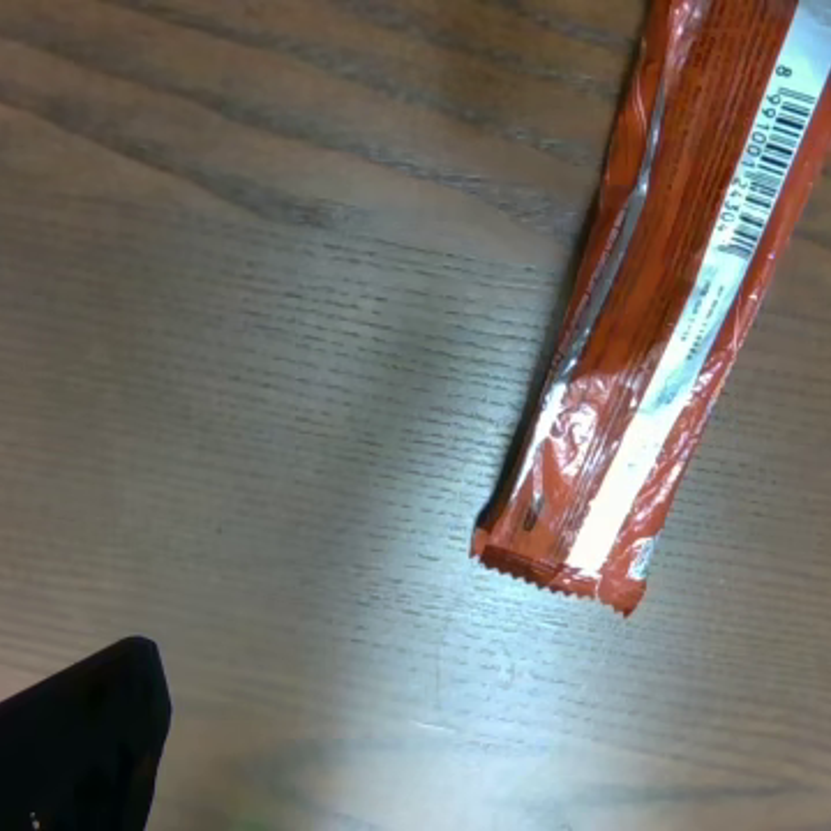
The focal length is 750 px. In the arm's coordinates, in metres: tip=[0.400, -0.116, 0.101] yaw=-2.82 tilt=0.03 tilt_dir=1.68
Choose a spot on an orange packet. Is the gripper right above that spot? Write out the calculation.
Orange packet: at (751, 68)
Where the gripper would land: (522, 344)
Offset right in the picture ~ 0.040 m
Offset up in the picture ~ 0.068 m
Picture right, in the arm's axes = (cos(yaw), sin(yaw)) = (cos(-2.82), sin(-2.82)) = (-0.949, -0.316)
Picture up, in the arm's axes = (-sin(yaw), cos(yaw)) = (0.316, -0.949)
Move = offset right * picture right + offset up * picture up = 0.040 * (-0.949, -0.316) + 0.068 * (0.316, -0.949) = (-0.016, -0.077) m
Target = tip + move = (0.400, -0.116) + (-0.016, -0.077) = (0.384, -0.193) m
Distance to move = sqrt((-0.016)**2 + (-0.077)**2) = 0.079 m
Lined up (within 0.02 m)? 0.079 >= 0.02, so no
